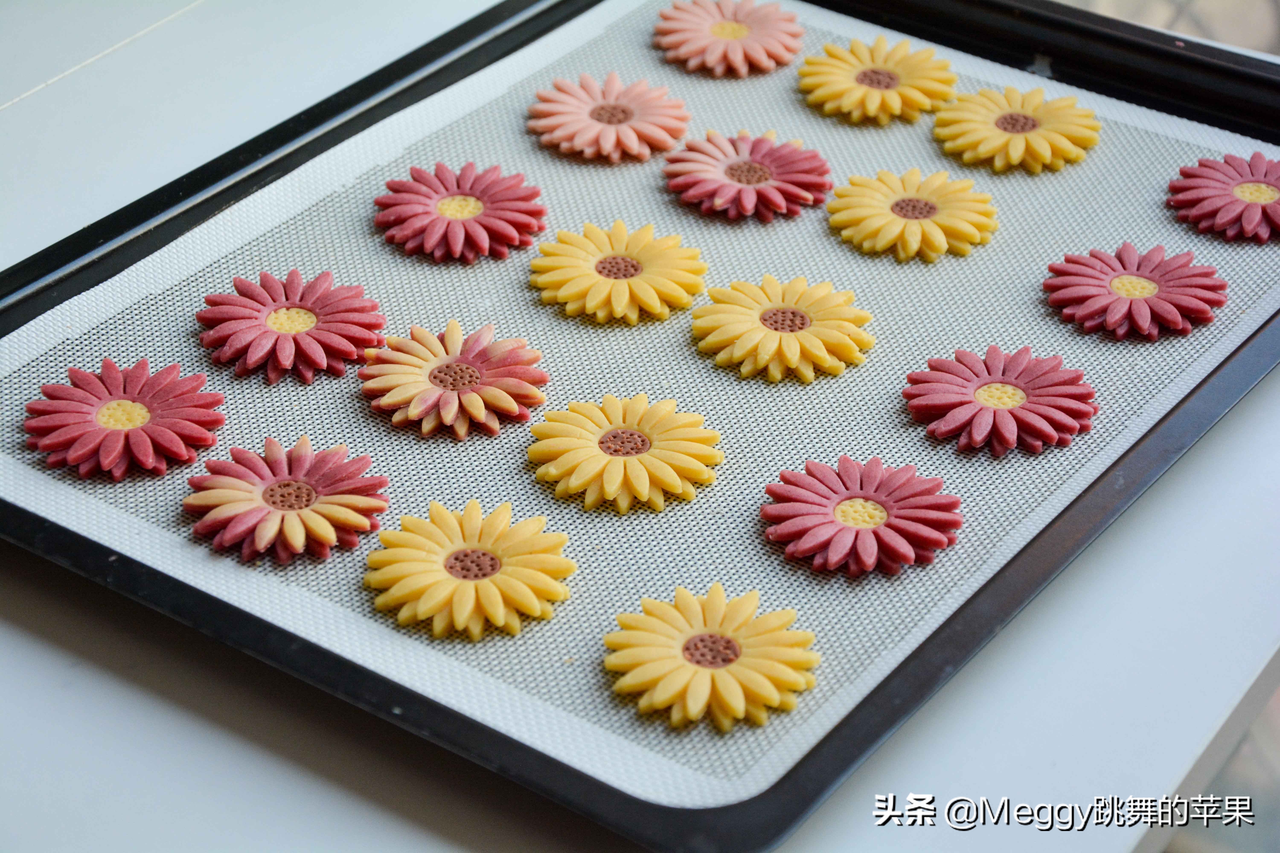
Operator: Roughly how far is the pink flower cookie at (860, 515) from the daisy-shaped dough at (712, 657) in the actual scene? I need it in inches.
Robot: Around 3.0 inches
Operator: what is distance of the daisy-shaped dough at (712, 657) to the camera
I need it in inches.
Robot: Around 24.3 inches
